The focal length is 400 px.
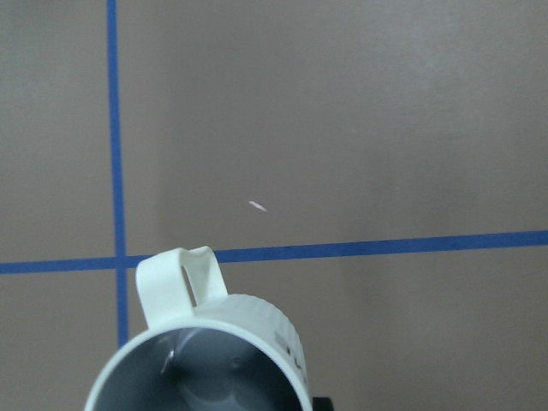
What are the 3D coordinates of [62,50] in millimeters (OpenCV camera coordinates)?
(-197, -142, 365)

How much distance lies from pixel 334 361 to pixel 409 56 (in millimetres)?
232

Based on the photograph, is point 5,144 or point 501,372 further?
point 5,144

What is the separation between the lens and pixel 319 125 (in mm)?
306

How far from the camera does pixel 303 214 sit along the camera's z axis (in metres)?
0.302

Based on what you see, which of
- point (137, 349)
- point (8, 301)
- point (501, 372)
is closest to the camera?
point (137, 349)

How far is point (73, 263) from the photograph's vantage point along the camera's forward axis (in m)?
0.340

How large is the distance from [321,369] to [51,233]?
0.256 m

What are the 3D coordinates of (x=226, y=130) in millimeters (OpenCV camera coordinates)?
(-40, -60, 322)

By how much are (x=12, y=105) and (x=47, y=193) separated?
0.096 meters

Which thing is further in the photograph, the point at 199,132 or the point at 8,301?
the point at 8,301

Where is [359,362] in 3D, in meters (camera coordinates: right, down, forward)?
(0.060, 0.113, 0.283)

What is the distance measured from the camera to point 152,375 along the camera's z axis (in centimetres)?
16.9

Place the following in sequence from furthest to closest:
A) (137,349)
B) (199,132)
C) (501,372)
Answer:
(199,132)
(501,372)
(137,349)

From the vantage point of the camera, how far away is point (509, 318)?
265 millimetres

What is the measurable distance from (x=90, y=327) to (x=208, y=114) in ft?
0.667

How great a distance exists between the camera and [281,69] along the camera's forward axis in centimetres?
31.7

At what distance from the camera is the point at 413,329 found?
278 millimetres

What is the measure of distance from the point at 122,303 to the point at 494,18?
0.360 m

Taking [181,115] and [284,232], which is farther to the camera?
[181,115]

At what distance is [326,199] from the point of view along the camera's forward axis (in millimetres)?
299

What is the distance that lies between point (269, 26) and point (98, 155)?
0.598ft

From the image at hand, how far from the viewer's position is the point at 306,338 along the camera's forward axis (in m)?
0.293
